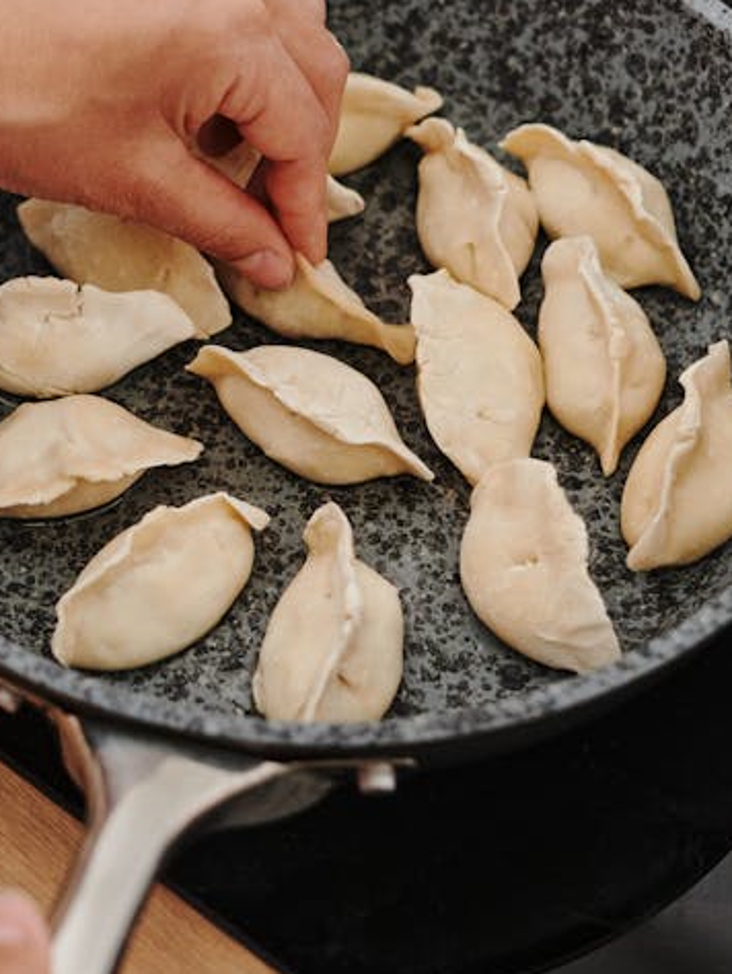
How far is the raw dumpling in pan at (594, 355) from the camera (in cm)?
73.8
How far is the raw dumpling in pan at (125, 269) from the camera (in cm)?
78.1
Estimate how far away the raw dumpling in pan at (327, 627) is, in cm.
66.2
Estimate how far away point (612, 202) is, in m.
0.774
